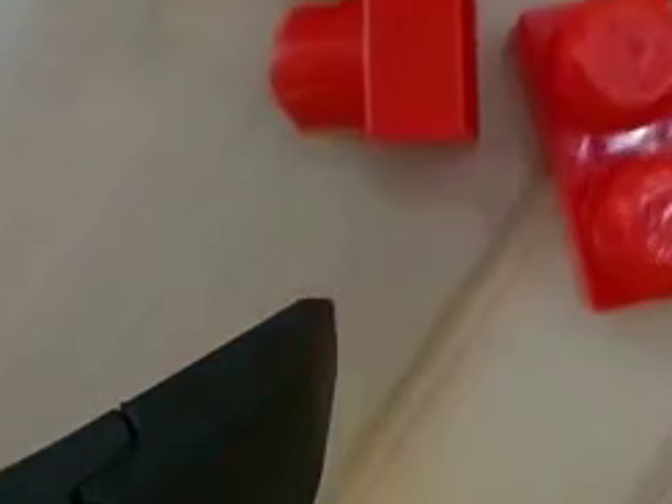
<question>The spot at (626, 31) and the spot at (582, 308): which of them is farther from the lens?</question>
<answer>The spot at (582, 308)</answer>
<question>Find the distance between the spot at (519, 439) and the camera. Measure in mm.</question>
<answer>196 millimeters</answer>
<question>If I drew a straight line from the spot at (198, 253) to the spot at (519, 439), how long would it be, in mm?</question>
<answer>81 millimeters</answer>
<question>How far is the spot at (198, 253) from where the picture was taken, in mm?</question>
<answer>201 millimeters</answer>
